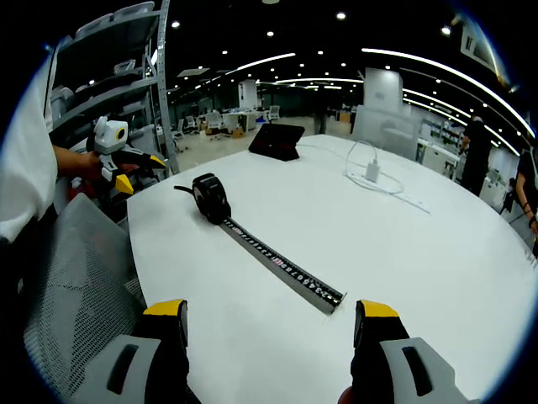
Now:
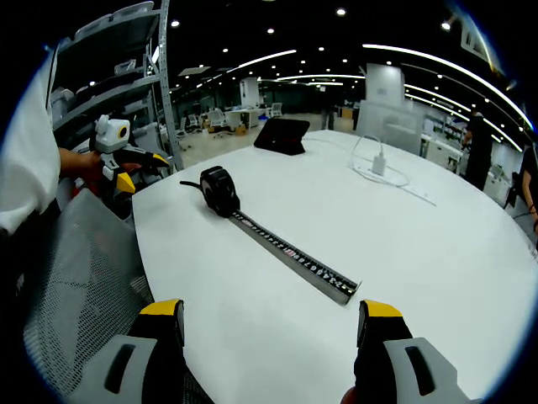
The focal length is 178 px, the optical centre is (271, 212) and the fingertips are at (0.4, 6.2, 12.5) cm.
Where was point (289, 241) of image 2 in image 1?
[277, 250]
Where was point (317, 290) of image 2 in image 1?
[303, 300]
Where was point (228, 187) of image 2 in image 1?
[219, 195]
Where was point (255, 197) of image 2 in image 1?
[246, 202]
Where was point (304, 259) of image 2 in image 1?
[291, 268]
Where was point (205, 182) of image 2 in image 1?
[197, 189]
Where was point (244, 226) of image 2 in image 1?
[234, 234]
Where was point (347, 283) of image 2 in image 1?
[333, 293]
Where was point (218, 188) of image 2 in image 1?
[210, 195]
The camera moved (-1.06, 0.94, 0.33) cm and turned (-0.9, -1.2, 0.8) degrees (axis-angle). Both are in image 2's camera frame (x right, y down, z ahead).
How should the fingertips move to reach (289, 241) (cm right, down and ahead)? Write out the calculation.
Same point in image 1: (277, 250)
Lens distortion: small
Corrected for the turn = (277, 250) rotated by (0.9, 1.2, -0.8) degrees = (281, 247)
Parallax in x = 281 − 289 = -8 px, too small to triangulate
Estimated depth ≈ 26.8 cm
Right of the camera = (x − centre x) × depth / focal length = (289 − 271) × 26.8 / 178 = 2.7 cm
Down from the camera = (y − centre y) × depth / focal length = (241 − 212) × 26.8 / 178 = 4.4 cm
Offset = (right, down, depth) − fingertips = (2.7, 4.4, 26.8) − (0.4, 6.2, 12.5) = (2.3, -1.8, 14.3) cm
Between the fingers? no
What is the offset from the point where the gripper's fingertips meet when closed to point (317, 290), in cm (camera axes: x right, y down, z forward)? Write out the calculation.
Same point in image 1: (303, 300)
Lens distortion: small
Corrected for the turn = (303, 300) rotated by (0.9, 1.2, -0.8) degrees = (308, 296)
Parallax in x = 308 − 317 = -9 px, too small to triangulate
Estimated depth ≈ 20.1 cm
Right of the camera ≈ 5.7 cm
Down from the camera ≈ 9.7 cm
Offset = (right, down, depth) − fingertips = (5.7, 9.7, 20.1) − (0.4, 6.2, 12.5) = (5.3, 3.5, 7.6) cm
Between the fingers? no
